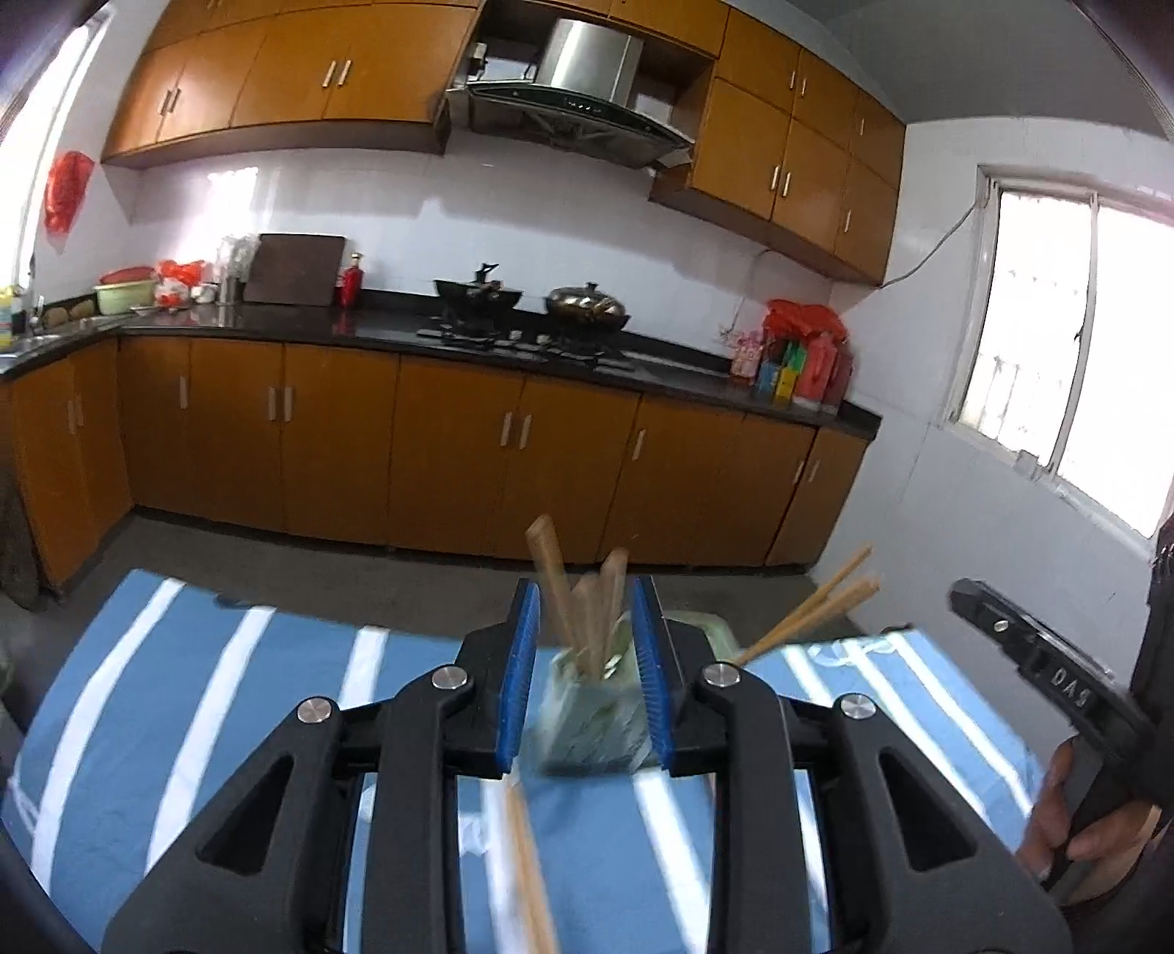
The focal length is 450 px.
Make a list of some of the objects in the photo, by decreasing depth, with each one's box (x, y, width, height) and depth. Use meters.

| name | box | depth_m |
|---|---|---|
| wooden cabinet | [767, 429, 100, 137] | 1.825 |
| wooden cabinet | [688, 415, 127, 152] | 1.742 |
| wooden cabinet | [835, 160, 62, 123] | 1.594 |
| wooden cabinet | [597, 398, 146, 166] | 1.583 |
| red bottle | [340, 252, 24, 56] | 1.485 |
| wooden cabinet | [772, 120, 77, 132] | 1.477 |
| wooden cabinet | [489, 377, 150, 187] | 1.471 |
| dark cutting board | [244, 233, 102, 73] | 1.396 |
| wooden cabinet | [388, 358, 134, 197] | 1.352 |
| wooden cabinet | [280, 346, 119, 199] | 1.222 |
| wooden cabinet | [187, 338, 95, 193] | 1.141 |

